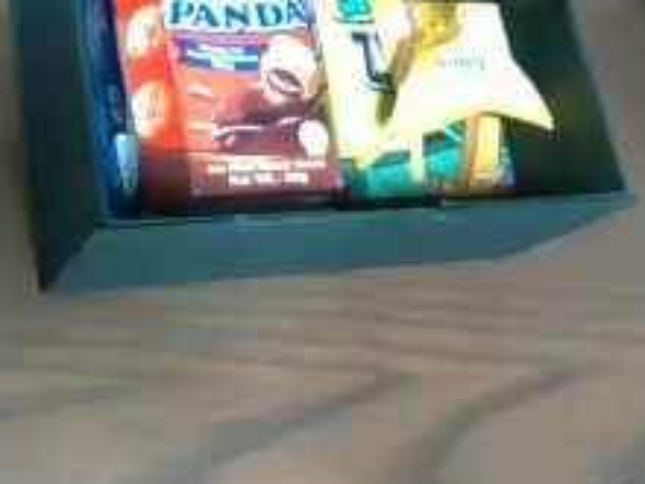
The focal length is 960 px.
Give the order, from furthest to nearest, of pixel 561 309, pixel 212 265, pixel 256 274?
pixel 561 309 → pixel 256 274 → pixel 212 265

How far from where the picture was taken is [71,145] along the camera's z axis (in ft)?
0.99

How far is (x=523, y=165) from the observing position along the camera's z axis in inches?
16.05

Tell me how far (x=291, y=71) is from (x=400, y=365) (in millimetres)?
126

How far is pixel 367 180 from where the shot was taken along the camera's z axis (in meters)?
0.37

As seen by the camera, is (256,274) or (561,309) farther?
(561,309)

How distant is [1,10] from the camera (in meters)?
0.36

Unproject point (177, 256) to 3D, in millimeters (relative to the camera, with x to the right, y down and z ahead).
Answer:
(-49, 5, 319)

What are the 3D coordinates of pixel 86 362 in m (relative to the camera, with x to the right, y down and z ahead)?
(-0.086, 0.044, 0.338)

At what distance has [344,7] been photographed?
382mm

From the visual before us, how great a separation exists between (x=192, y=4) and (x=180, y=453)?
164 millimetres

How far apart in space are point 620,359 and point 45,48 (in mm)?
279

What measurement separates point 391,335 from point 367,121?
8.7 centimetres

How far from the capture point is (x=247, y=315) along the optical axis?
37.2 centimetres

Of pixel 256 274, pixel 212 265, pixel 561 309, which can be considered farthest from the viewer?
pixel 561 309

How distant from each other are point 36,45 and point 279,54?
0.09 meters

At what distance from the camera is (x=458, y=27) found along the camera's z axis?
0.38 m

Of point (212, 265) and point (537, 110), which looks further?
point (537, 110)

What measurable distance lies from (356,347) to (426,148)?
0.08 metres

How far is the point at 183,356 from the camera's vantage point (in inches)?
14.01

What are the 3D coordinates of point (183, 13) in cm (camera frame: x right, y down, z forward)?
(-5.2, -8.4, 34.5)

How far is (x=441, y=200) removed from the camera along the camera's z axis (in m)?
0.39
